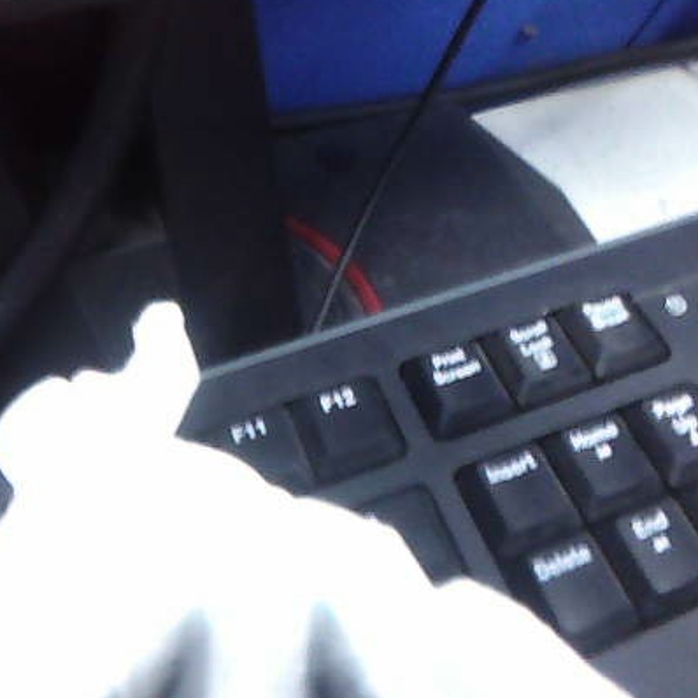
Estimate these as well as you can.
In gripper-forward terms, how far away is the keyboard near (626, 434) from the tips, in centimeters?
5.3 cm

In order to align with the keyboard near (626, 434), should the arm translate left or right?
right

